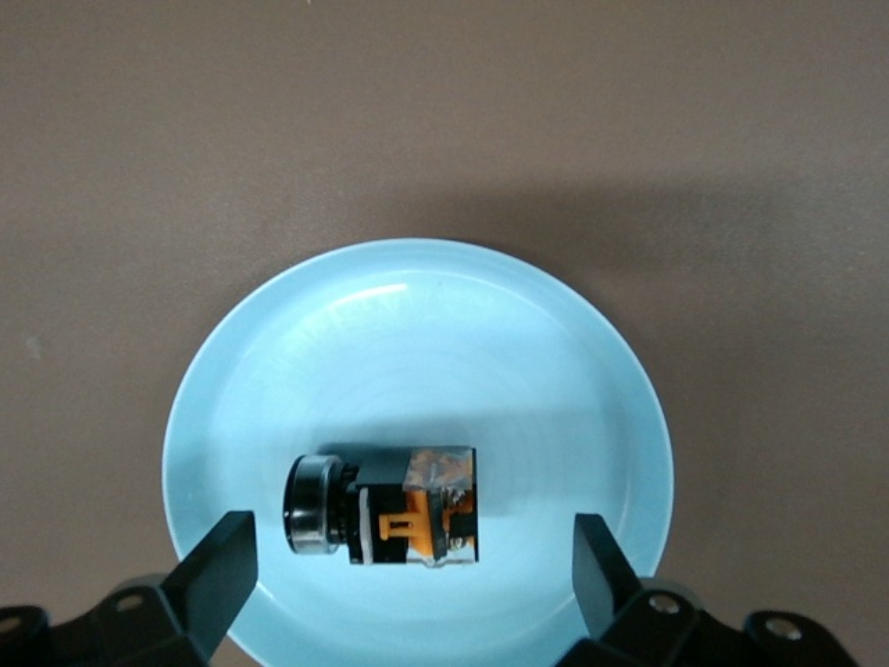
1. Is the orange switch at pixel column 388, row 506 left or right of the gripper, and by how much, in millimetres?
left by 10
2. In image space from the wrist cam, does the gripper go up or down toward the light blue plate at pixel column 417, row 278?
up
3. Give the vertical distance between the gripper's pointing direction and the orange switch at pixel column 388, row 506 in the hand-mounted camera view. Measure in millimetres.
up by 5
